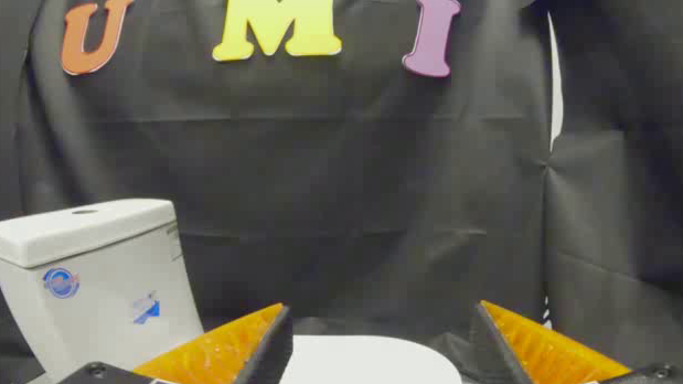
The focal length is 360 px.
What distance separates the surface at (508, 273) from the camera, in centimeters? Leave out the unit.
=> 102.0
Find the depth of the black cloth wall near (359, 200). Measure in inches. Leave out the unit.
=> 43.1
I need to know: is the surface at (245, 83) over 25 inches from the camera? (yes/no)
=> yes
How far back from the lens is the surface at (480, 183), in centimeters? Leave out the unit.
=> 103.8
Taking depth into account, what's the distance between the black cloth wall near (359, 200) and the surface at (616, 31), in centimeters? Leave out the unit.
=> 89.0
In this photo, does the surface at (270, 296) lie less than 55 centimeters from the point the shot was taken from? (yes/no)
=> no
